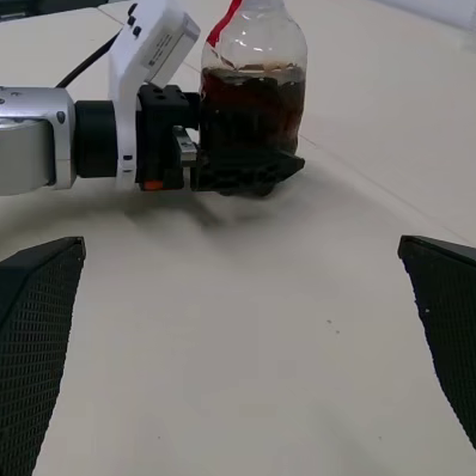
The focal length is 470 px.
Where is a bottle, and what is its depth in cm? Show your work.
Location: (255, 50)
Edges: (203, 50), (306, 53)
Apparent size = √((306 - 203)² + (53 - 50)²) = 103 px
True size ≈ 6.2 cm
Depth = focal length × true size / apparent size = 470 × 6.2 / 103 = 28.3 cm
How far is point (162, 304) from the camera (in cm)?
26.9
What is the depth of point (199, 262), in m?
0.294
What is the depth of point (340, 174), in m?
0.366
